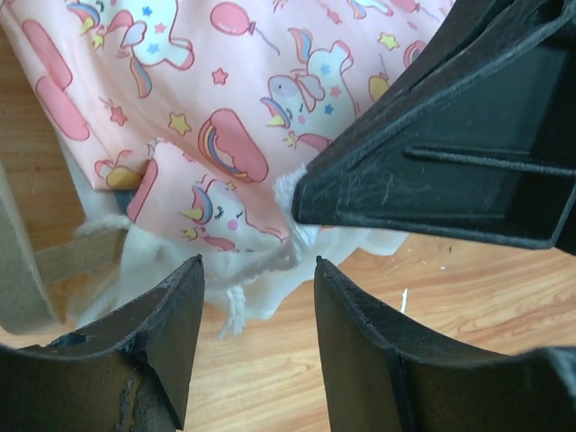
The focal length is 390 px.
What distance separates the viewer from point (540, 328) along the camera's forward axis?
462mm

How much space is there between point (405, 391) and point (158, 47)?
15.3cm

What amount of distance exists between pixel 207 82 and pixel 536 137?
0.382 ft

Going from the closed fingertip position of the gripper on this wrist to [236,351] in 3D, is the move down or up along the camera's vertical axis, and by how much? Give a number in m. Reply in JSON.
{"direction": "down", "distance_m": 0.081}

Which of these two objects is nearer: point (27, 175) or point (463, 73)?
point (463, 73)

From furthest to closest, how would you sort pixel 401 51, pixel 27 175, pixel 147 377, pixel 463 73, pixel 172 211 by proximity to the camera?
pixel 27 175 → pixel 401 51 → pixel 172 211 → pixel 463 73 → pixel 147 377

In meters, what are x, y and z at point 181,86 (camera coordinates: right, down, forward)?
(-0.043, -0.052, 0.155)

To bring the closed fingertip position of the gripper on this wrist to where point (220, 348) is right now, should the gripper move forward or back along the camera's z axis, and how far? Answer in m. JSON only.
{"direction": "forward", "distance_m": 0.130}

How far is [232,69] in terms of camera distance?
157mm

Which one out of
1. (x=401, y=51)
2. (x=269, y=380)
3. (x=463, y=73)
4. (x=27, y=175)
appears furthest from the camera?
(x=269, y=380)

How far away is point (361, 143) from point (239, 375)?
0.227m

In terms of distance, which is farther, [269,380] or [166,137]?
[269,380]

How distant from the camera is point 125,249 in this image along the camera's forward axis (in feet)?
0.483

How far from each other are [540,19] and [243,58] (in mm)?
100

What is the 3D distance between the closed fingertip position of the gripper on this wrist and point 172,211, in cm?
4.0

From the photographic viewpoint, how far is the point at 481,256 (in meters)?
0.444

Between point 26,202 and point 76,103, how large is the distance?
0.120 meters

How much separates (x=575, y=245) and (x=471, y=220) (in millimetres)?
29

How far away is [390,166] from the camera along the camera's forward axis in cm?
11.2

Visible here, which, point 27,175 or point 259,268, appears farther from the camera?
point 27,175

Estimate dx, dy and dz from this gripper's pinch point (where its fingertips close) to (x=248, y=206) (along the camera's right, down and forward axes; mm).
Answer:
(-5, -23, 12)

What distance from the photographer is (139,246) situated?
0.148 meters

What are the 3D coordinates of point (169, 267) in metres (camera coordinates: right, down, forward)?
(-0.049, 0.021, 0.158)

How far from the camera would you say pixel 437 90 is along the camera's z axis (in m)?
0.106

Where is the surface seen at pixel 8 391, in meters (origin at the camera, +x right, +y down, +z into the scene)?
(-0.027, 0.017, 0.036)

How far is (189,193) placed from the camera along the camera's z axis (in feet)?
0.492

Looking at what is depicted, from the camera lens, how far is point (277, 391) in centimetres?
29.1
